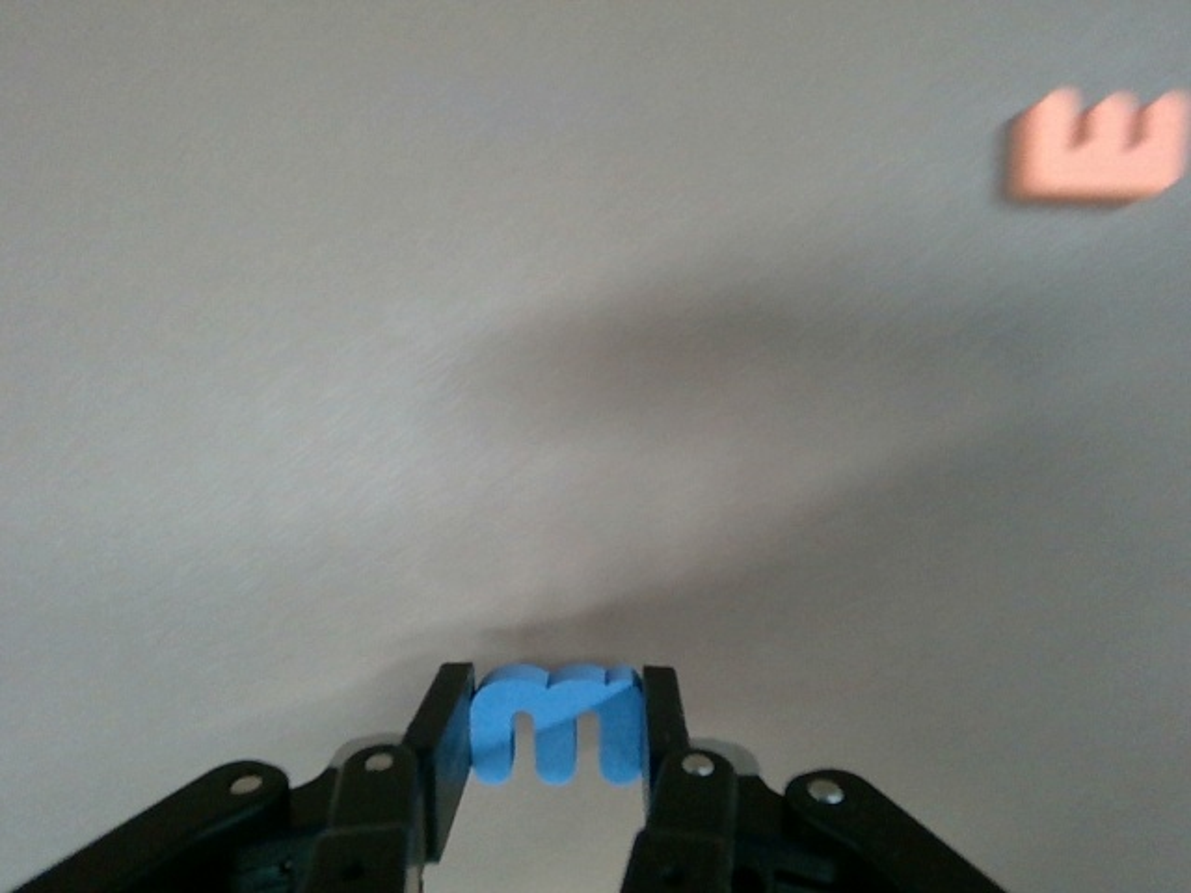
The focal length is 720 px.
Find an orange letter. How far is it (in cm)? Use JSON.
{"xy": [1098, 149], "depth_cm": 15.6}
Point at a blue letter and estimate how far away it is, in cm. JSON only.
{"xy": [555, 720], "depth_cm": 15.7}
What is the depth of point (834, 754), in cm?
17.7
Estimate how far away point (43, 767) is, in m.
0.183
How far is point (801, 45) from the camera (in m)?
0.162
